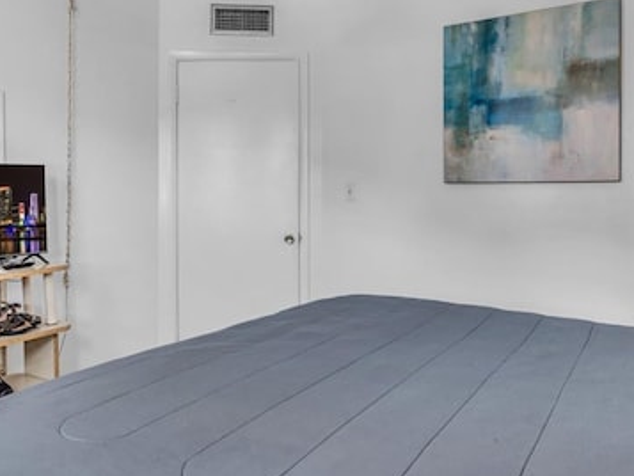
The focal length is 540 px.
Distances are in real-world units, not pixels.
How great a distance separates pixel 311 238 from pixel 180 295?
3.07 feet

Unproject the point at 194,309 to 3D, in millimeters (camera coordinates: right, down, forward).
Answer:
(-797, 460, 3633)

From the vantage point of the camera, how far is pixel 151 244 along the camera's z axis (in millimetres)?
3553

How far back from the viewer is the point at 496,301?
115 inches

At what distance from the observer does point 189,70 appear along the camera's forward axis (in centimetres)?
351

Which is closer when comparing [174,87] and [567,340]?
[567,340]

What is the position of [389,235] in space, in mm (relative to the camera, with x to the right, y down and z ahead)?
(444, -23, 3279)

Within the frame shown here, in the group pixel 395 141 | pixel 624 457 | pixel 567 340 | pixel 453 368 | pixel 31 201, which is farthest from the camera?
pixel 395 141

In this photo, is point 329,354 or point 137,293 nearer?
point 329,354

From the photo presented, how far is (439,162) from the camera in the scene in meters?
3.06

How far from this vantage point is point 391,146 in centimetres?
324

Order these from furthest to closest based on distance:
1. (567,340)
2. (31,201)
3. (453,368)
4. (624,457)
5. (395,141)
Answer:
(395,141), (31,201), (567,340), (453,368), (624,457)

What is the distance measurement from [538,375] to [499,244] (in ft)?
5.82

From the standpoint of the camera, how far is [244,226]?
3579 mm

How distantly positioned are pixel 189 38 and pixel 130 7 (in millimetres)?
389

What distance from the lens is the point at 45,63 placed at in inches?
113

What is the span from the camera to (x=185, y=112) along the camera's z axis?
3.54 metres

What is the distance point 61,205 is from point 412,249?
1993 millimetres

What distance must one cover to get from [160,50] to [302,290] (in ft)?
5.98

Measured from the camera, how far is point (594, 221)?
2598mm

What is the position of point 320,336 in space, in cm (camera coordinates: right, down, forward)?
(1, 27, 153)

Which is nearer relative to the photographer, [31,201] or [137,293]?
[31,201]

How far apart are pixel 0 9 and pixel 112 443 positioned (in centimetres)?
260
